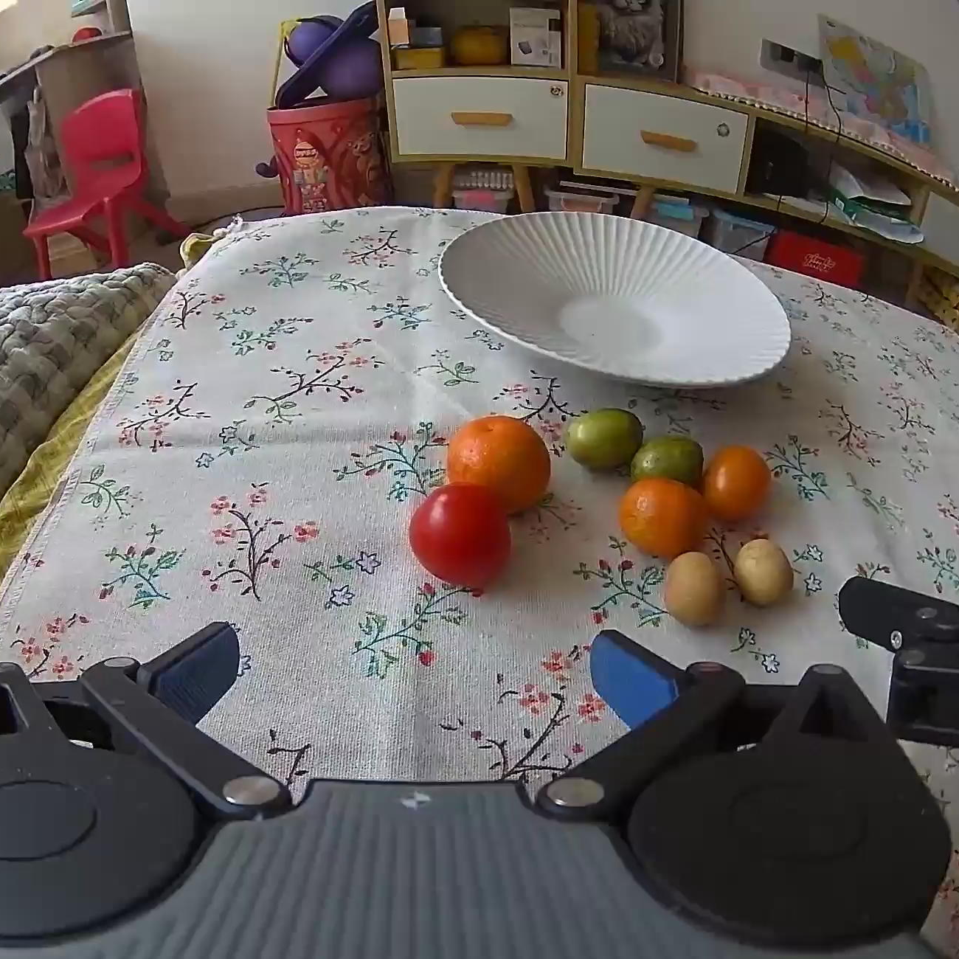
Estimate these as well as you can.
the red tomato at [458, 534], width
Answer in a sentence.
The red tomato at [458, 534] measures 3.7 cm across.

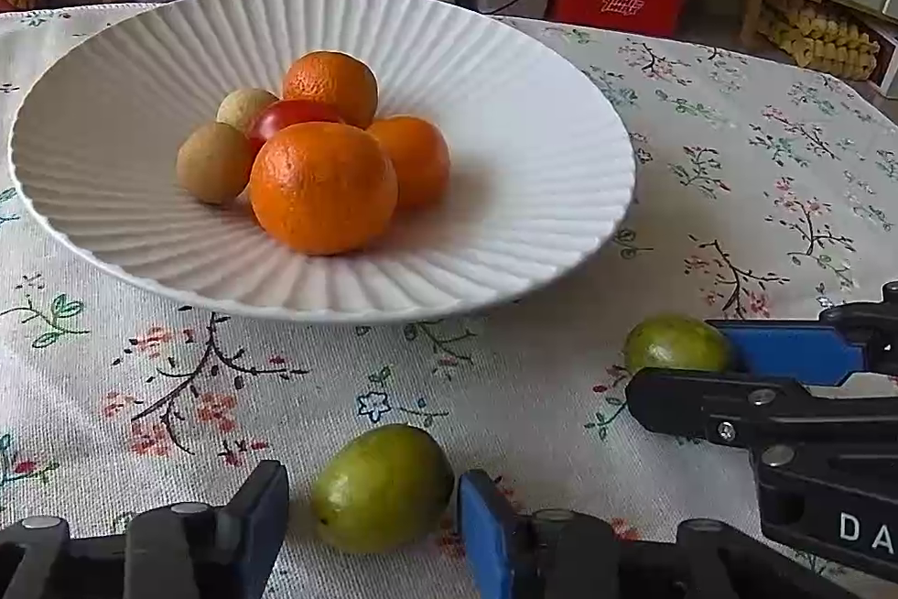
the green round fruit at [380, 493], width
Answer in a sentence.
The green round fruit at [380, 493] measures 3.2 cm across.

